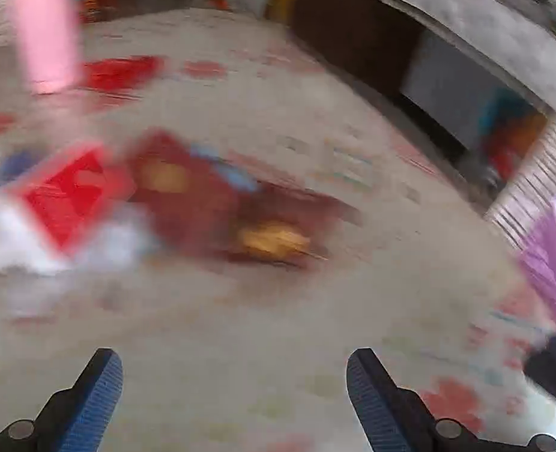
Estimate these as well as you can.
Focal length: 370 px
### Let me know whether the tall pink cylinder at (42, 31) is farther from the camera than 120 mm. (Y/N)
Y

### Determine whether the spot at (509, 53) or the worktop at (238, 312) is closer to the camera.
the worktop at (238, 312)

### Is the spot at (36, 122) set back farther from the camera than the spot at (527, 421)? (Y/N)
Y

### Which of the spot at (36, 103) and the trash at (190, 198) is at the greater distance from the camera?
the spot at (36, 103)

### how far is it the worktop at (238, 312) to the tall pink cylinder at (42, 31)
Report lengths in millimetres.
347 mm

